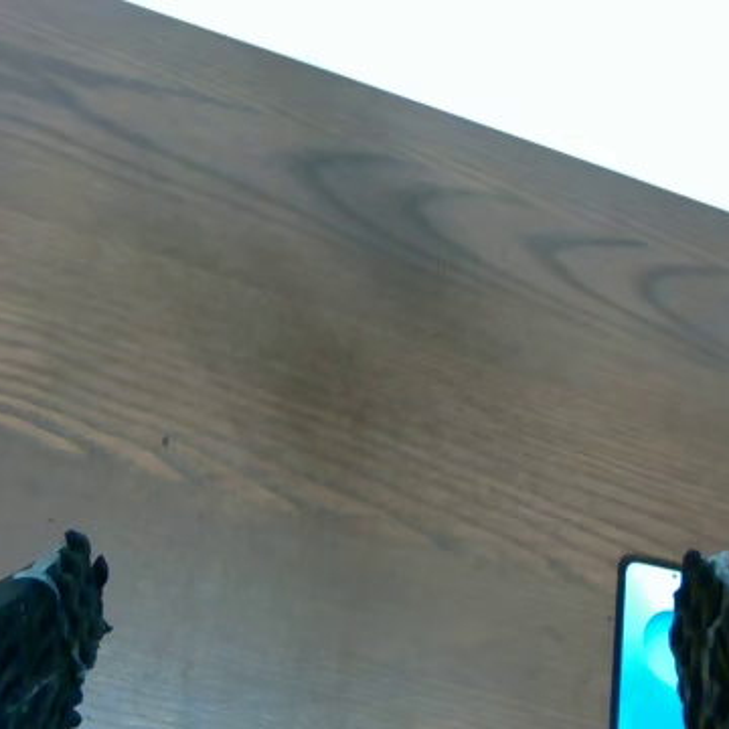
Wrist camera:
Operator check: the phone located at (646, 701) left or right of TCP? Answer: right
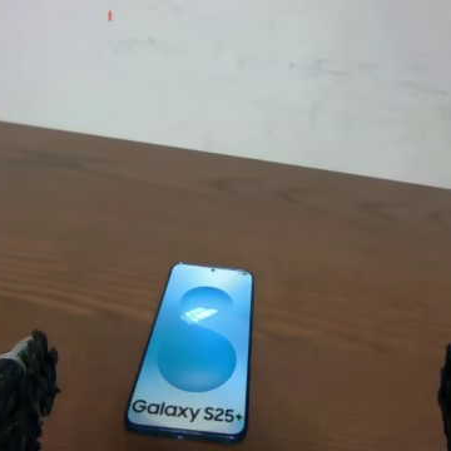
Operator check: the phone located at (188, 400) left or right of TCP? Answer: left
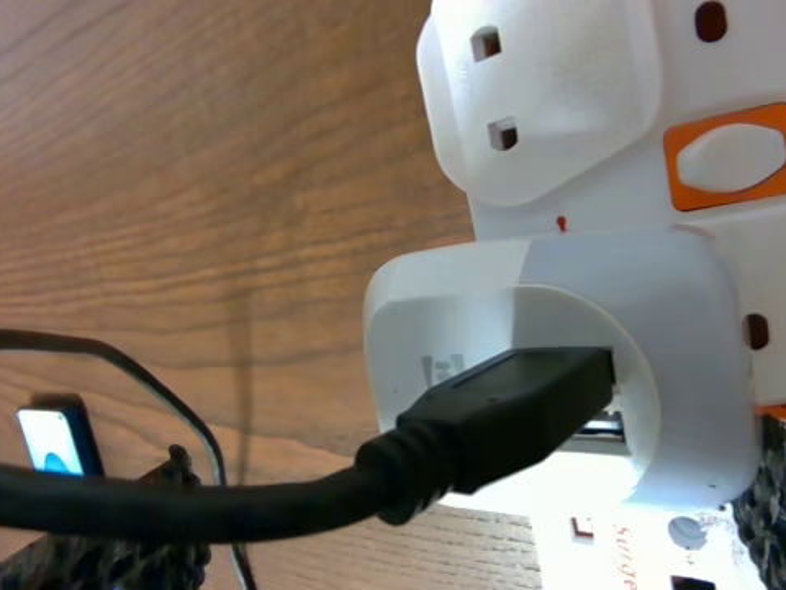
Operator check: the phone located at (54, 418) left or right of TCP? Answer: left
